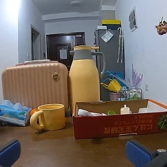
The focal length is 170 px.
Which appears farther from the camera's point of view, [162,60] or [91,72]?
[162,60]

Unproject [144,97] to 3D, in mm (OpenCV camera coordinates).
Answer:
(844, 186, 2190)

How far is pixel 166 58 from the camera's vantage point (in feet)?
4.950

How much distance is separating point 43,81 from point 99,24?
4.161 metres

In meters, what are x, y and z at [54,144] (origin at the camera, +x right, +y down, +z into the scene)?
(-0.080, 0.168, 0.434)

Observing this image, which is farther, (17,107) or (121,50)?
(121,50)

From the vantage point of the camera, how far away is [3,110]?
58.0cm

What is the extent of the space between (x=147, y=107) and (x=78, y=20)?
15.382 feet

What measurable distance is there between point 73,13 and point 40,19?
984 millimetres

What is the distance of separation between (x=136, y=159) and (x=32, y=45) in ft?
13.881

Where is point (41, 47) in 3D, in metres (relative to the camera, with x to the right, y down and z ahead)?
(-1.176, -1.051, 4.548)

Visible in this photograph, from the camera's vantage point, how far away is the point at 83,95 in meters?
0.713

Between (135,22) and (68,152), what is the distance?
7.827ft

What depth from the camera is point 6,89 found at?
69.3cm

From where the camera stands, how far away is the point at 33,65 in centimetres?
69.4

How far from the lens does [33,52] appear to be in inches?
164.47

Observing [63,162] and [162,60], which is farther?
[162,60]

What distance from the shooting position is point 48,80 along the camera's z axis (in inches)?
27.52

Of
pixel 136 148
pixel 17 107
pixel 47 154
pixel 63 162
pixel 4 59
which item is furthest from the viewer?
pixel 4 59

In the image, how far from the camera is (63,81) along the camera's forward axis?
0.704 metres

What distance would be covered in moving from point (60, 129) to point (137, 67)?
217.1cm

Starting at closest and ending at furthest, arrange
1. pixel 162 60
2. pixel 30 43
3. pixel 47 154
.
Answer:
pixel 47 154, pixel 162 60, pixel 30 43

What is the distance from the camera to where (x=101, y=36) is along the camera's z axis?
3.259 m
